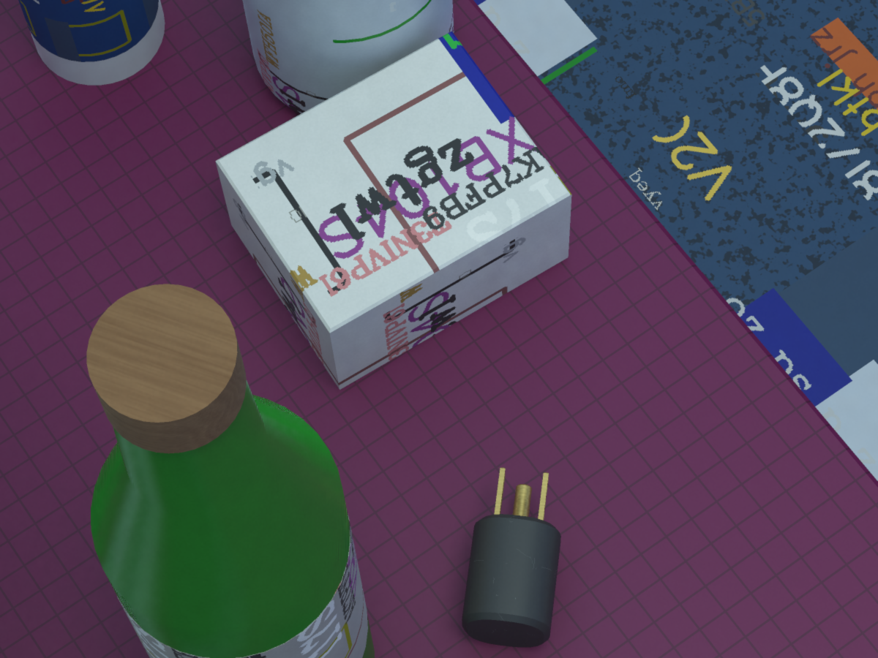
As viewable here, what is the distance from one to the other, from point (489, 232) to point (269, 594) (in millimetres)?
181

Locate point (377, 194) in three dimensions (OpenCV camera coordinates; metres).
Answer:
(-0.018, -0.040, 0.671)

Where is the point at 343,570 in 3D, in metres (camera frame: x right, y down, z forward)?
(-0.023, 0.059, 0.548)

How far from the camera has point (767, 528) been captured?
672 mm

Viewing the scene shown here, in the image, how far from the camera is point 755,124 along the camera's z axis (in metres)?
1.460

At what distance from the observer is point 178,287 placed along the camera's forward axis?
45.3cm

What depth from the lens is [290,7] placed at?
2.189ft

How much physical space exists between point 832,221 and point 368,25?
0.805m

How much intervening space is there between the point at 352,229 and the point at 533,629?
5.07 inches

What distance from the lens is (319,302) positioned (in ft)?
2.155

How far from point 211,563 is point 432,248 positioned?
0.605 ft

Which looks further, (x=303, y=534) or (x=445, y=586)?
(x=445, y=586)

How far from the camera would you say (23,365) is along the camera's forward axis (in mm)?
700

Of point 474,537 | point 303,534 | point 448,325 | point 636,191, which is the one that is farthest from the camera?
point 636,191

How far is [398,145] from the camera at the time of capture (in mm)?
677

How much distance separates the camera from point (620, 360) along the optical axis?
69.5 centimetres

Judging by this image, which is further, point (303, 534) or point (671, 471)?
point (671, 471)
